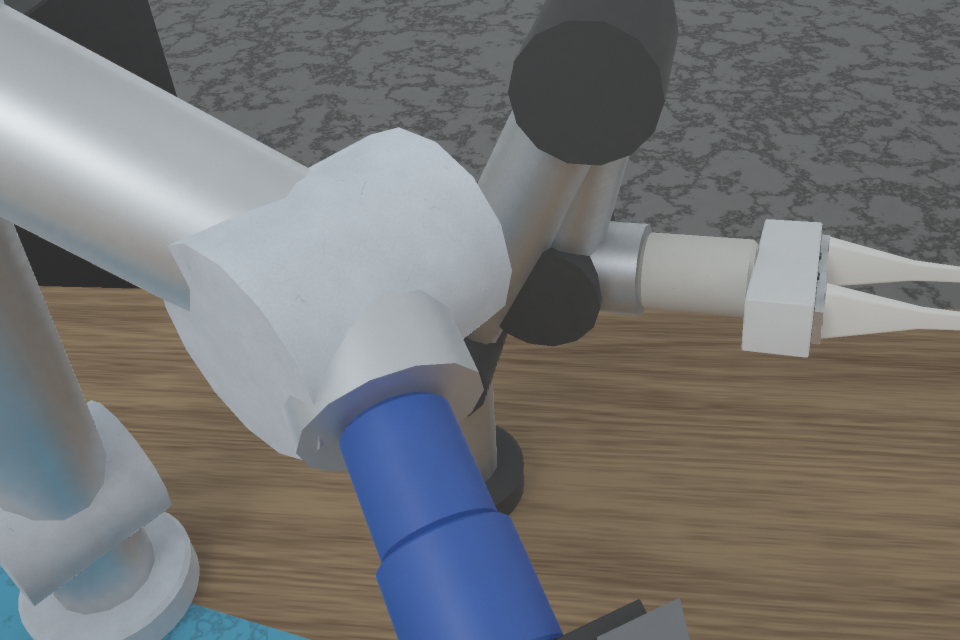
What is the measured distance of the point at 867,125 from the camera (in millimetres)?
3137

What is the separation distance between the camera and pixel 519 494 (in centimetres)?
77.7

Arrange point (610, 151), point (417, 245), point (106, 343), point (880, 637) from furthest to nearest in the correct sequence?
point (106, 343) → point (880, 637) → point (610, 151) → point (417, 245)

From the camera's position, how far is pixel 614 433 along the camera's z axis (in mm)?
845

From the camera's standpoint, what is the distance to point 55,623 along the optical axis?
0.68 m

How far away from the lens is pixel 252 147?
36.0 centimetres

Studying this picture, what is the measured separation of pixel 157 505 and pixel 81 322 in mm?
450

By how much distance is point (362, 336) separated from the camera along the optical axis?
0.33m

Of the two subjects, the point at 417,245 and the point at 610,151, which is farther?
the point at 610,151

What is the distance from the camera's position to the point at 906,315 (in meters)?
0.53

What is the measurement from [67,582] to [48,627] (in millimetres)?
54

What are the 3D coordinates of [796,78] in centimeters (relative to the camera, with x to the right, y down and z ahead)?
(127.3, -97.1, 345.6)

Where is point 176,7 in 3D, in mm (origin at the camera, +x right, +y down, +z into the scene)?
(-1573, -1619, 4453)

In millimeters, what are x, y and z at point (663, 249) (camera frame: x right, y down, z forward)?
(127, -49, 595)

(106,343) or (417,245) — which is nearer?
(417,245)

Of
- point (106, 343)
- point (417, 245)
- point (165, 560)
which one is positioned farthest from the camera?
point (106, 343)

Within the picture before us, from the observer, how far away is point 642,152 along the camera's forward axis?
10.093 feet

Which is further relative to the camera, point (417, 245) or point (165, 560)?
point (165, 560)

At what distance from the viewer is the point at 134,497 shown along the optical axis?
2.093ft

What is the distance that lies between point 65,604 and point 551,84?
55.1cm

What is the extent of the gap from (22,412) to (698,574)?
52.6 centimetres

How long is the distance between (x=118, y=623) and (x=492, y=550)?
1.635ft

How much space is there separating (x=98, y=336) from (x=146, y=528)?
341 millimetres
